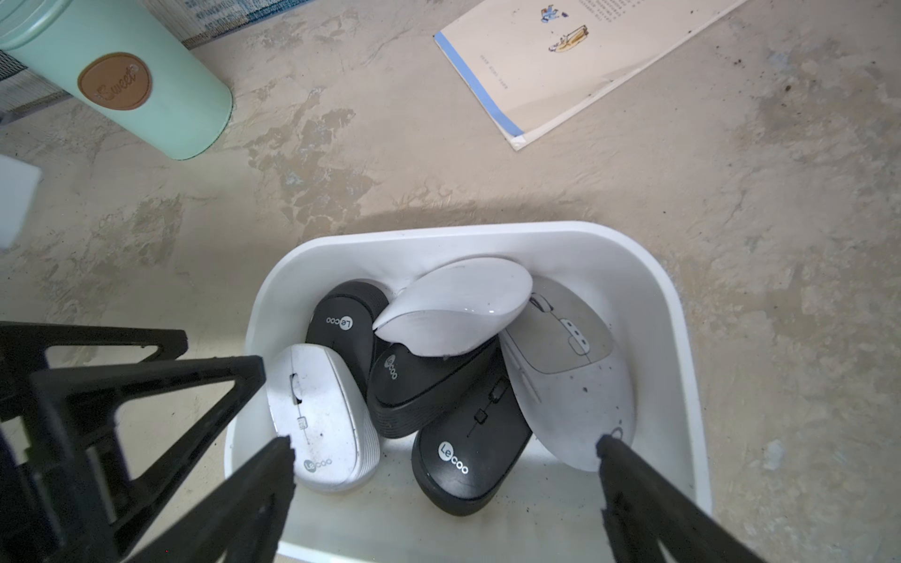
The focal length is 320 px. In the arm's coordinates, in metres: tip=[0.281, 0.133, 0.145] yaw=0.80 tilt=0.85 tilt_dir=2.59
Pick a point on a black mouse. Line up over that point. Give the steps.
Black mouse: pixel (467, 448)
Spot straight below the gripper: (488, 434)
Gap right in the image ≈ -0.012 m
Gap up in the image ≈ -0.008 m
Image right, in the arm's axes = (cos(yaw), sin(yaw)) = (cos(0.80), sin(0.80)) = (0.697, 0.717)
Image up, in the arm's axes = (-sin(yaw), cos(yaw)) = (-0.717, 0.697)
Move = gap right × image right + gap up × image up = -0.012 × (0.697, 0.717) + (-0.008) × (-0.717, 0.697) = (-0.003, -0.014) m
New position = tip + move = (0.281, 0.133) + (-0.003, -0.014) = (0.278, 0.119) m
Distance to move = √((-0.003)² + (-0.014)²) = 0.014 m
Lined up already (within 0.02 m)? 0.014 < 0.02, so yes
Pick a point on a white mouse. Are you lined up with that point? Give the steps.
White mouse: pixel (568, 370)
Spot straight below the gripper: (488, 434)
Gap right in the image ≈ 0.047 m
Gap up in the image ≈ 0.032 m
Image right, in the arm's axes = (cos(yaw), sin(yaw)) = (cos(0.80), sin(0.80)) = (0.697, 0.717)
Image up, in the arm's axes = (-sin(yaw), cos(yaw)) = (-0.717, 0.697)
Move = gap right × image right + gap up × image up = 0.047 × (0.697, 0.717) + 0.032 × (-0.717, 0.697) = (0.010, 0.056) m
New position = tip + move = (0.281, 0.133) + (0.010, 0.056) = (0.291, 0.189) m
Distance to move = √(0.010² + 0.056²) = 0.057 m
Lined up (within 0.02 m)? 0.057 ≥ 0.02, so no
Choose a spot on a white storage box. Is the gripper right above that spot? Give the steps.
White storage box: pixel (542, 514)
Spot straight below the gripper: (488, 434)
Gap right in the image ≈ 0.028 m
Gap up in the image ≈ -0.044 m
Image right, in the arm's axes = (cos(yaw), sin(yaw)) = (cos(0.80), sin(0.80)) = (0.697, 0.717)
Image up, in the arm's axes = (-sin(yaw), cos(yaw)) = (-0.717, 0.697)
Move = gap right × image right + gap up × image up = 0.028 × (0.697, 0.717) + (-0.044) × (-0.717, 0.697) = (0.051, -0.011) m
New position = tip + move = (0.281, 0.133) + (0.051, -0.011) = (0.332, 0.122) m
Distance to move = √(0.051² + (-0.011)²) = 0.052 m
Lined up (within 0.02 m)? 0.052 ≥ 0.02, so no
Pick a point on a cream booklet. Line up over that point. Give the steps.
Cream booklet: pixel (539, 57)
Spot straight below the gripper: (488, 434)
Gap right in the image ≈ 0.058 m
Gap up in the image ≈ 0.292 m
Image right, in the arm's axes = (cos(yaw), sin(yaw)) = (cos(0.80), sin(0.80)) = (0.697, 0.717)
Image up, in the arm's axes = (-sin(yaw), cos(yaw)) = (-0.717, 0.697)
Move = gap right × image right + gap up × image up = 0.058 × (0.697, 0.717) + 0.292 × (-0.717, 0.697) = (-0.169, 0.245) m
New position = tip + move = (0.281, 0.133) + (-0.169, 0.245) = (0.112, 0.378) m
Distance to move = √((-0.169)² + 0.245²) = 0.298 m
Lined up already (within 0.02 m)? 0.298 ≥ 0.02, so no
